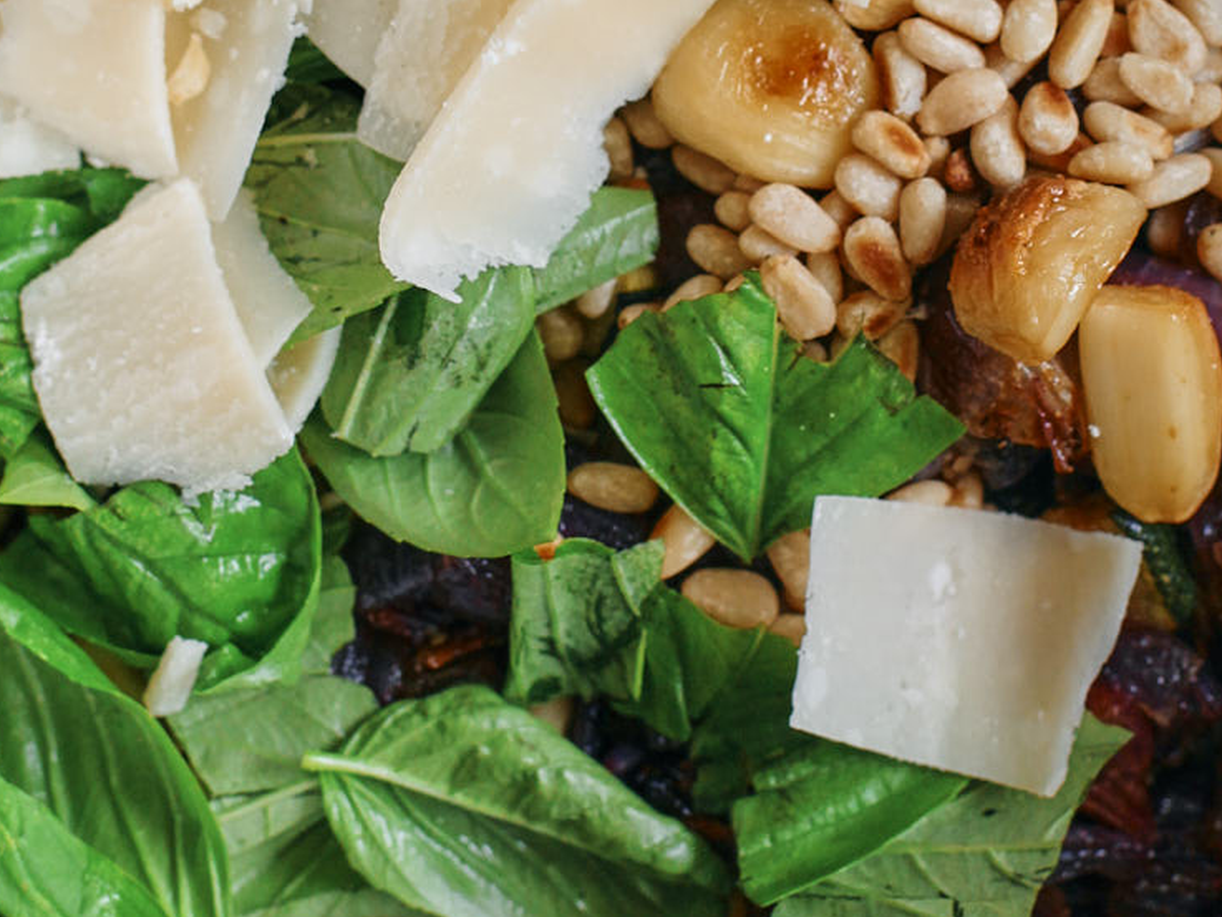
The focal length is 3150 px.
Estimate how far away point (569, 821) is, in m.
0.360
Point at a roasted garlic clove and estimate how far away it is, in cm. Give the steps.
Location: (766, 83)
Edge pixels: (655, 83), (876, 80)
Size in pixels = √((876 - 655)² + (83 - 80)²) = 221 px
Physical size ≈ 2.5 cm
Distance = focal length × physical size / size in pixels = 3150 × 2.5 / 221 = 35.6 cm
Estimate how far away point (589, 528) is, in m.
0.364
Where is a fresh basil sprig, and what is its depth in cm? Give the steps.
Location: (760, 417)
Edge pixels: (591, 375), (954, 446)
Size in pixels = √((954 - 591)² + (446 - 375)²) = 370 px
Physical size ≈ 4.2 cm
Distance = focal length × physical size / size in pixels = 3150 × 4.2 / 370 = 35.8 cm
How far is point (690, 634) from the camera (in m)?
0.359
